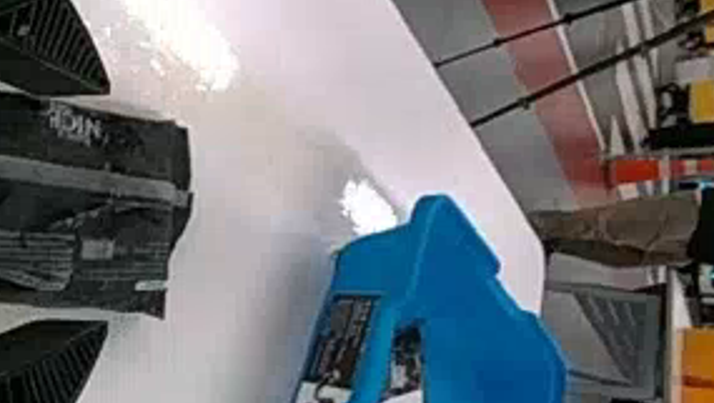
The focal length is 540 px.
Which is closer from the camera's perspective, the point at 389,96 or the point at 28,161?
the point at 28,161

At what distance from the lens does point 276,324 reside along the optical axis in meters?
0.32

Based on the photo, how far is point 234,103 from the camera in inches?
11.70

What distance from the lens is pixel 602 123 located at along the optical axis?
469.0 centimetres

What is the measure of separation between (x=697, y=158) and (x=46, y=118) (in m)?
5.36

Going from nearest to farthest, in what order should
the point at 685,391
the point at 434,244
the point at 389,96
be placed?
1. the point at 434,244
2. the point at 389,96
3. the point at 685,391

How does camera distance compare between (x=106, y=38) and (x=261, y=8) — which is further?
(x=261, y=8)

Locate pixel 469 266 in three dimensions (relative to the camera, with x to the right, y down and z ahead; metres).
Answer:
(0.076, 0.045, 0.385)

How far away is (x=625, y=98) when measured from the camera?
5.53 meters

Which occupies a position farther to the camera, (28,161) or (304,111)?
(304,111)

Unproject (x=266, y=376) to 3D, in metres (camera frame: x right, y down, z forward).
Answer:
(-0.053, 0.102, 0.309)

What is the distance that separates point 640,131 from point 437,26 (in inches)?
182.46

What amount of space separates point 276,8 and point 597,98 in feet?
15.61

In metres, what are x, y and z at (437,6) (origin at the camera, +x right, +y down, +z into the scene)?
(0.324, -0.813, 2.315)

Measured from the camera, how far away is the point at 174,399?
25.5cm

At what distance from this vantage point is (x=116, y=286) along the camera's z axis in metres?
0.20

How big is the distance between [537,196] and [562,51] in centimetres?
112.1

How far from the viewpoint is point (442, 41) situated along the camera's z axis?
7.704ft

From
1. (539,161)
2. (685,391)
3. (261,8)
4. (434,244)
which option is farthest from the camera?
(539,161)

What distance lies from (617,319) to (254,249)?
2069mm

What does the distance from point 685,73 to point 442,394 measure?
7944 millimetres

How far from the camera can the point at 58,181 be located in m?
0.17

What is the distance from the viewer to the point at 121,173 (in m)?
0.20
